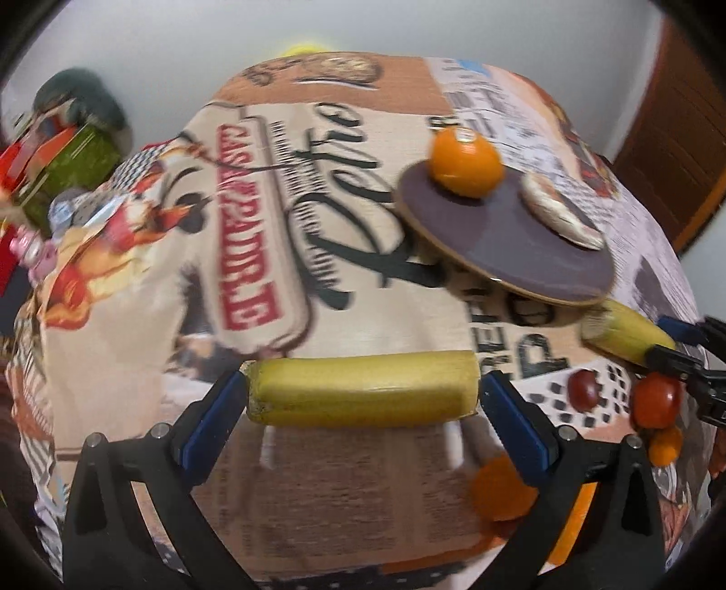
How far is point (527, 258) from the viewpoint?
0.585 feet

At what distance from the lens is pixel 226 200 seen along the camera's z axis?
200 millimetres

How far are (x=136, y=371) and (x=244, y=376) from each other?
0.108m

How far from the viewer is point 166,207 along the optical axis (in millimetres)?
177

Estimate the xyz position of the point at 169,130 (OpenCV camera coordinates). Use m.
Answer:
(-0.704, -0.590, 0.699)

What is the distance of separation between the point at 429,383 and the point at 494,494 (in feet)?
0.203

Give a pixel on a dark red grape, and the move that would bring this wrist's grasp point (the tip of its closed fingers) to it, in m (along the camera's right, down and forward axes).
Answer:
(582, 389), offset (0.131, 0.023, -0.010)

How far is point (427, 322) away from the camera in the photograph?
158 mm

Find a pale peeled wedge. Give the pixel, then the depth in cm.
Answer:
(560, 215), 18.4 cm

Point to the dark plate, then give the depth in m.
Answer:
(507, 236), 0.193 m

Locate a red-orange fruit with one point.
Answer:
(657, 401)

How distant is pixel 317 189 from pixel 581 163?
0.354m

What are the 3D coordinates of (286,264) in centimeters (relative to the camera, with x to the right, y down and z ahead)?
(-5.0, -1.8, 17.6)

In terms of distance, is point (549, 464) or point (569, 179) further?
point (569, 179)

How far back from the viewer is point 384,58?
1.224 feet

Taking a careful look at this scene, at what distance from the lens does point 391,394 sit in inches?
4.37

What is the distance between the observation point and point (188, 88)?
611 millimetres

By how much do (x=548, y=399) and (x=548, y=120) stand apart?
39.9 centimetres

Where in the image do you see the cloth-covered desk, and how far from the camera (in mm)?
(317, 499), 106 mm

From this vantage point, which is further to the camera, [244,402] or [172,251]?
[172,251]

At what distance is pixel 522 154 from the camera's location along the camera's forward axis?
27.2cm

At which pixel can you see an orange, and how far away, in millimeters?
(467,165), 186 millimeters

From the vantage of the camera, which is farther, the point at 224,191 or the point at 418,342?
the point at 224,191
